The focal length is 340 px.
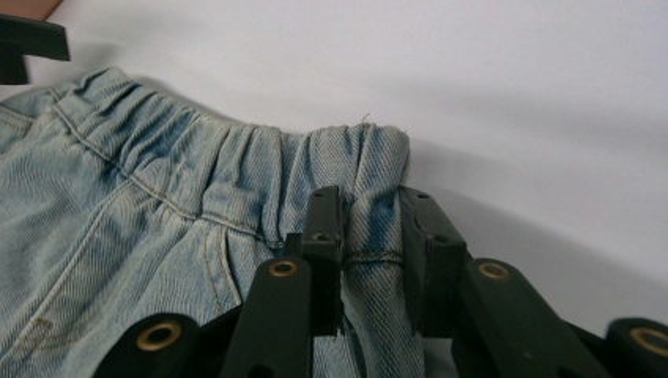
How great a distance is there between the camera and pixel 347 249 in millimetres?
93

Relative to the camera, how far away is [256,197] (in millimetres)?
131

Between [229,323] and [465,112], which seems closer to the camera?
[229,323]

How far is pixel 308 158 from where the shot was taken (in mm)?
126

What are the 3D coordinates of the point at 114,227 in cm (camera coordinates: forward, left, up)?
(14.7, 9.5, -1.6)

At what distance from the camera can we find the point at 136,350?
0.05 meters

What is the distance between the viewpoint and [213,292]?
0.11 m

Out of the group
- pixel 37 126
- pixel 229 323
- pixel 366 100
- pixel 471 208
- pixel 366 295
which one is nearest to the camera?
pixel 229 323

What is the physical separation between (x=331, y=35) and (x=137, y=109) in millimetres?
111

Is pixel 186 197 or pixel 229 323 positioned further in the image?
pixel 186 197

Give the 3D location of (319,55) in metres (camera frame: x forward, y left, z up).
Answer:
(0.185, 0.008, 0.073)

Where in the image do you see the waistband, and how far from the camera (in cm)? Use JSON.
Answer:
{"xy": [371, 196], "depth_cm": 9.8}

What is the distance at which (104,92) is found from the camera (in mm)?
188

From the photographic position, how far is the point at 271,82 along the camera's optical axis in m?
0.19

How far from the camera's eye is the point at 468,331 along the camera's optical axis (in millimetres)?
66

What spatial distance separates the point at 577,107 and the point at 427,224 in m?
0.09

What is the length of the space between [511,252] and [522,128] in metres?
0.05

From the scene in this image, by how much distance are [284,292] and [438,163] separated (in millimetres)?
94
